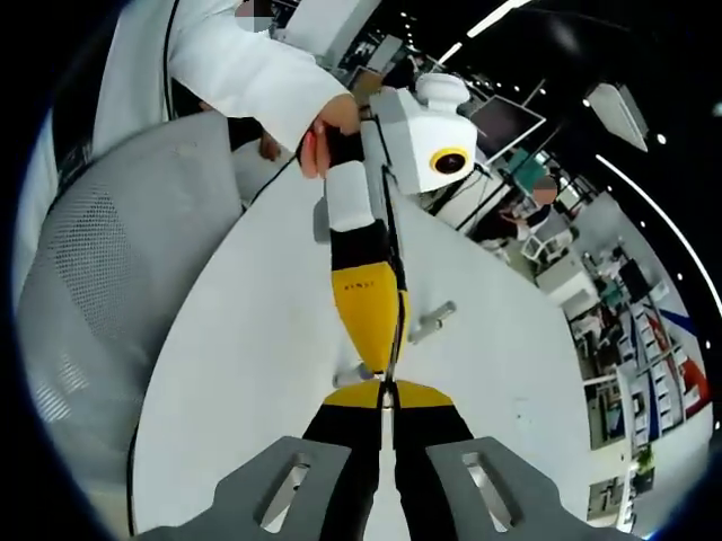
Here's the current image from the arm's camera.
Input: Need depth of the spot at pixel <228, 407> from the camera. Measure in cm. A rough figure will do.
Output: About 18 centimetres.
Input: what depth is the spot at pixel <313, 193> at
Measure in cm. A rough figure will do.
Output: About 43 centimetres.
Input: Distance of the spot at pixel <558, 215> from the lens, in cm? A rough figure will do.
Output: About 202 centimetres.
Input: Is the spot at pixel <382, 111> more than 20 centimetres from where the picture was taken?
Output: No.
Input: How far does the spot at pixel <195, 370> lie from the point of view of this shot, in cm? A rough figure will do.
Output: About 18 centimetres.
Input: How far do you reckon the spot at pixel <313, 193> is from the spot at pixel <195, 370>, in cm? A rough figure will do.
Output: About 36 centimetres.
